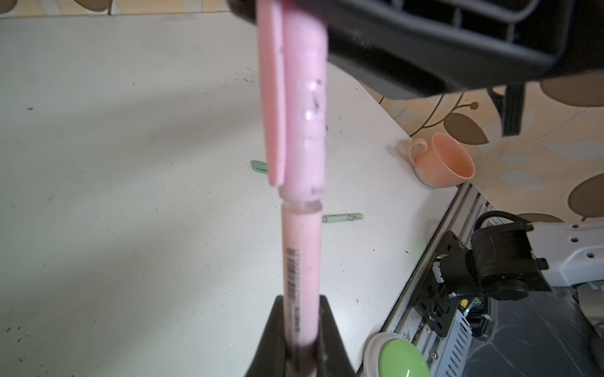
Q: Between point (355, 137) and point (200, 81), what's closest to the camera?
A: That would be point (200, 81).
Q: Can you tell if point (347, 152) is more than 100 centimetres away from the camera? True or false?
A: False
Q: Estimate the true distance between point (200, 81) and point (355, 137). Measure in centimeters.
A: The distance is about 34.4 centimetres.
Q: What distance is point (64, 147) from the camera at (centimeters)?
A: Approximately 27.5 centimetres.
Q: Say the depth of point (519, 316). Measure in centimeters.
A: About 41.7 centimetres from the camera.
